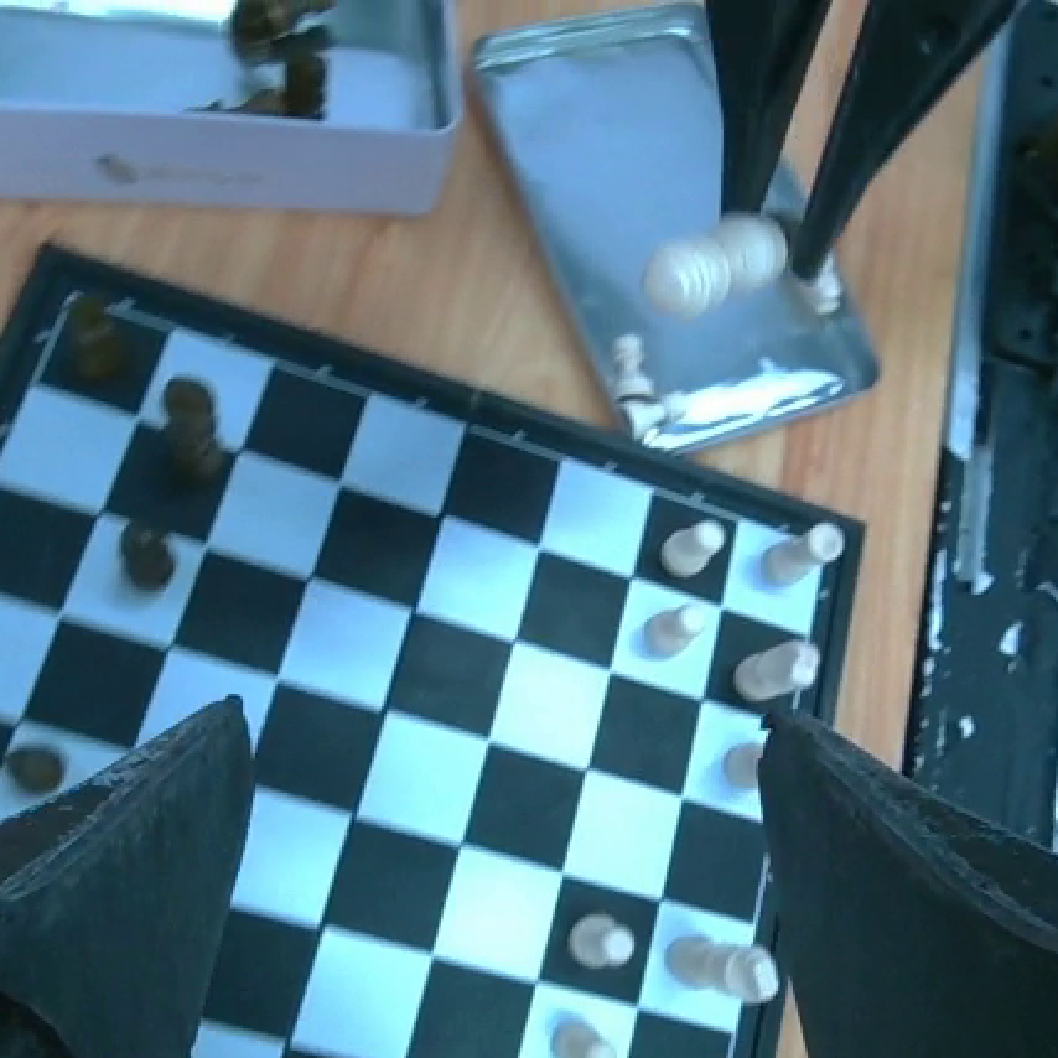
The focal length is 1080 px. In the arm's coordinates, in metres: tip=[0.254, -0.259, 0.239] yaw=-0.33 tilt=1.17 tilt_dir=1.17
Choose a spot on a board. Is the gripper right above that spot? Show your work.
Board: pixel (412, 595)
Where the gripper would land: (387, 826)
Gap right in the picture ≈ 0.005 m
Gap up in the picture ≈ 0.077 m
Picture right, in the arm's axes = (cos(yaw), sin(yaw)) = (cos(-0.33), sin(-0.33)) = (0.946, -0.324)
Picture up, in the arm's axes = (-sin(yaw), cos(yaw)) = (0.324, 0.946)
Move = gap right · picture right + gap up · picture up = 0.005 · (0.946, -0.324) + 0.077 · (0.324, 0.946) = (0.030, 0.071) m
Goal = tip + move = (0.254, -0.259) + (0.030, 0.071) = (0.284, -0.188) m
Distance to move = √(0.030² + 0.071²) = 0.077 m
Lined up (within 0.02 m)? 0.077 ≥ 0.02, so no
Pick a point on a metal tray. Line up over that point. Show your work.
Metal tray: pixel (593, 85)
Where the gripper would land: (387, 826)
Gap right in the picture ≈ 0.075 m
Gap up in the picture ≈ 0.314 m
Picture right, in the arm's axes = (cos(yaw), sin(yaw)) = (cos(-0.33), sin(-0.33)) = (0.946, -0.324)
Picture up, in the arm's axes = (-sin(yaw), cos(yaw)) = (0.324, 0.946)
Move = gap right · picture right + gap up · picture up = 0.075 · (0.946, -0.324) + 0.314 · (0.324, 0.946) = (0.173, 0.273) m
Goal = tip + move = (0.254, -0.259) + (0.173, 0.273) = (0.427, 0.014) m
Distance to move = √(0.173² + 0.273²) = 0.323 m
Lined up to begin with (within 0.02 m)? 0.323 ≥ 0.02, so no
